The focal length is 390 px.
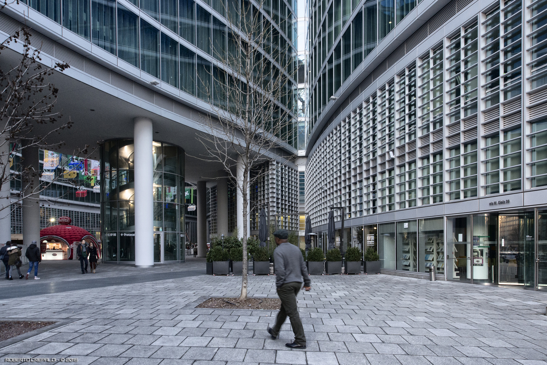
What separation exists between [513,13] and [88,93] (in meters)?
20.0

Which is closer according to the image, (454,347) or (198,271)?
(454,347)

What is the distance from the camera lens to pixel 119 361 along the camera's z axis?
520cm

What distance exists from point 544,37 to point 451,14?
471cm

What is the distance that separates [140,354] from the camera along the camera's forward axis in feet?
18.1

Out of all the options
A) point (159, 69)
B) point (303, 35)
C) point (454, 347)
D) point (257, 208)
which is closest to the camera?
point (454, 347)

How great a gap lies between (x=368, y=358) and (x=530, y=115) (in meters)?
11.0

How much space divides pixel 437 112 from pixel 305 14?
40.0 m

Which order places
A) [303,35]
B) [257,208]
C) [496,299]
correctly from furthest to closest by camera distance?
[303,35], [257,208], [496,299]

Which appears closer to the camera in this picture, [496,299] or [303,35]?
[496,299]

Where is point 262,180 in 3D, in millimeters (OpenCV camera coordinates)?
(-1231, -165, 42531)

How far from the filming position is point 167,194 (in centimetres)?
3009

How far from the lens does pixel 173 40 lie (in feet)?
85.6

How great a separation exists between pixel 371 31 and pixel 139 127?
1559 cm

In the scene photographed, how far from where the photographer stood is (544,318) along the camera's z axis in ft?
26.8

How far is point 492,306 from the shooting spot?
9.83 metres

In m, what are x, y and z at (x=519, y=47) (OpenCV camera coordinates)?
(8.28, -4.53, 13.14)

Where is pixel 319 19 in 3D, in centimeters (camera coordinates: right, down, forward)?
(425, -1516, 3628)

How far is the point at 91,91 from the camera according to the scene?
21062 mm

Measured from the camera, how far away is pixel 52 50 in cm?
1872

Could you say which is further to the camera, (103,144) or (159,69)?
(103,144)

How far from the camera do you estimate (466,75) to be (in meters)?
15.5

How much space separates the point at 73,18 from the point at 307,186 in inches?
1262
